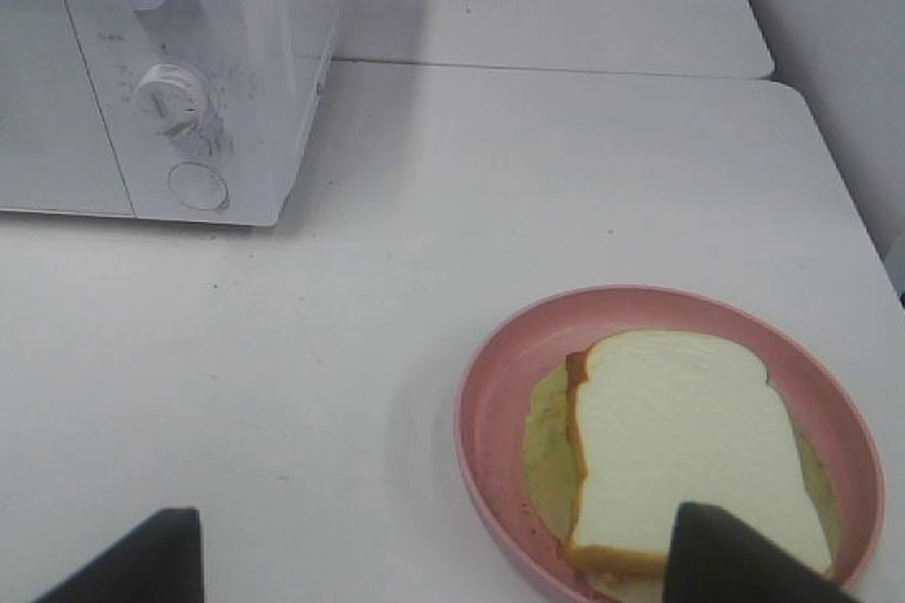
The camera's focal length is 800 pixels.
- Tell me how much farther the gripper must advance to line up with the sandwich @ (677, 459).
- About 22.4 cm along the axis.
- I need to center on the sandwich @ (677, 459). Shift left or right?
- Pretty sure it's right.
